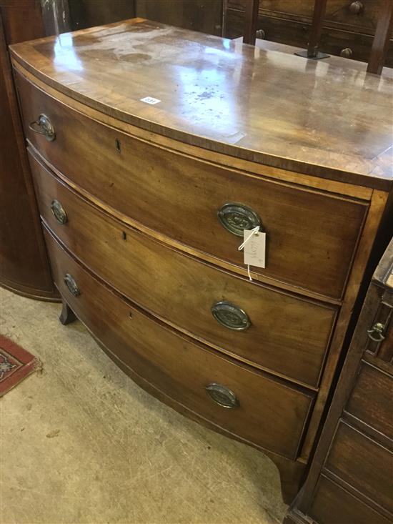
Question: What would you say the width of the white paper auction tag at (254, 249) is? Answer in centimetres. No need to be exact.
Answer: About 4 centimetres across.

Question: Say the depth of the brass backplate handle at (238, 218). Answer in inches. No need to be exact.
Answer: Depth: 55 inches.

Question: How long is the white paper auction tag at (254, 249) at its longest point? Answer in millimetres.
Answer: It's about 64 millimetres long.

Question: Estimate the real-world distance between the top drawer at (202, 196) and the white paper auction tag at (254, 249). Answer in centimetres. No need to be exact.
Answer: Around 14 centimetres.

